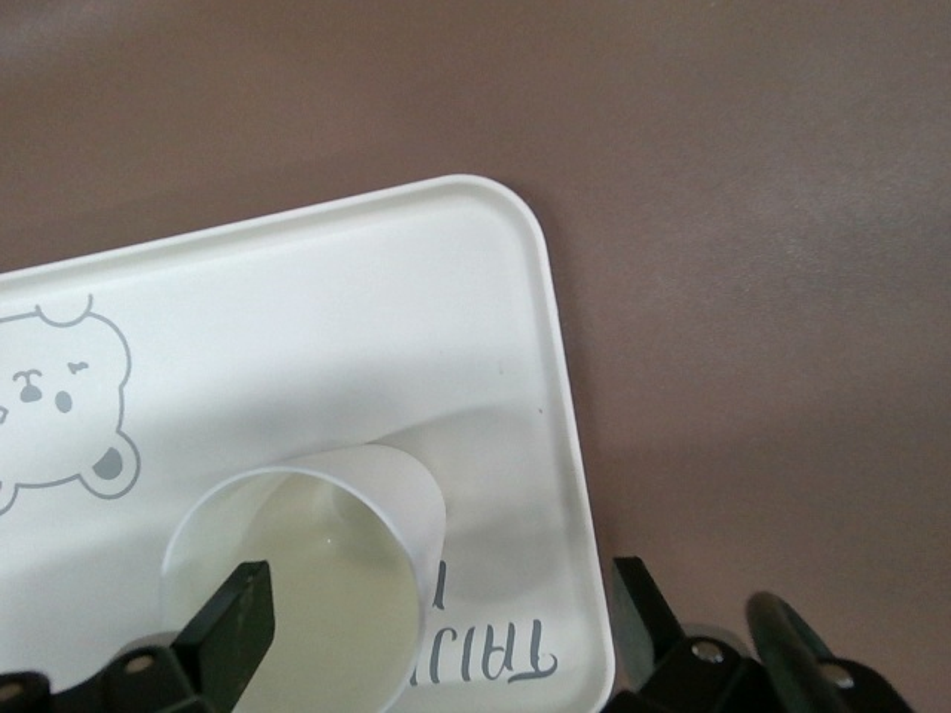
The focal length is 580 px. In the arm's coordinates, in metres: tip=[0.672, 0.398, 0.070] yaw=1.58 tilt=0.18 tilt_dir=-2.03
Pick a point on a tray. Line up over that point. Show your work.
Tray: at (370, 296)
Spot straight below the gripper: (441, 568)
Gap right in the picture ~ -0.041 m
Gap up in the picture ~ 0.083 m
Picture right, in the arm's axes = (cos(yaw), sin(yaw)) = (cos(1.58), sin(1.58)) = (-0.009, 1.000)
Picture up, in the arm's axes = (-sin(yaw), cos(yaw)) = (-1.000, -0.009)
Move = gap right * picture right + gap up * picture up = -0.041 * (-0.009, 1.000) + 0.083 * (-1.000, -0.009) = (-0.083, -0.042) m
Goal = tip + move = (0.672, 0.398) + (-0.083, -0.042) = (0.589, 0.356) m
Length of the move = sqrt((-0.083)**2 + (-0.042)**2) = 0.093 m
Lined up to begin with (within 0.02 m)? 0.093 >= 0.02, so no
